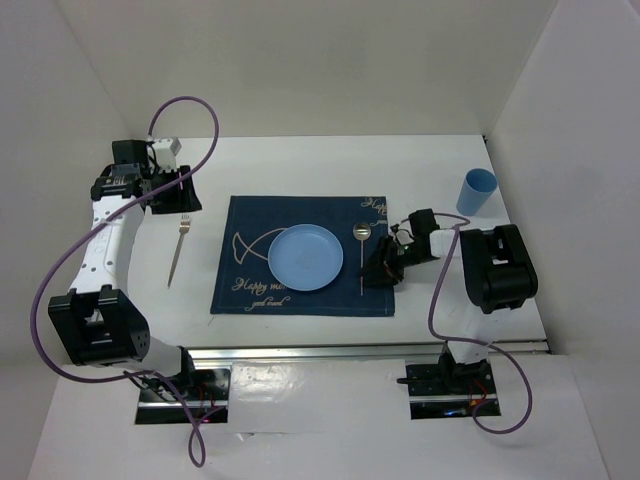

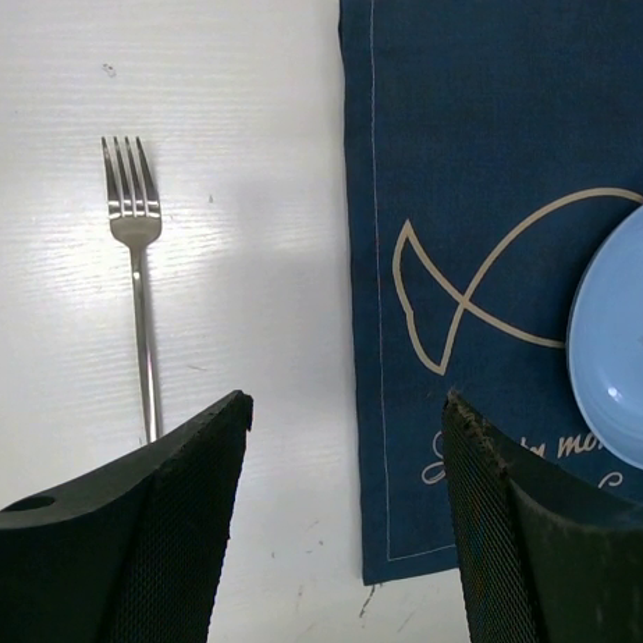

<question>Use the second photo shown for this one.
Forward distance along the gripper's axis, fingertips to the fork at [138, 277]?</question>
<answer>The forward offset of the fork at [138, 277] from the gripper's fingertips along the approach axis is 13.7 centimeters.</answer>
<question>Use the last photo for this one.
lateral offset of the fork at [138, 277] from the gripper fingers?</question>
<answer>The off-center distance of the fork at [138, 277] from the gripper centerline is 12.1 centimeters left.</answer>
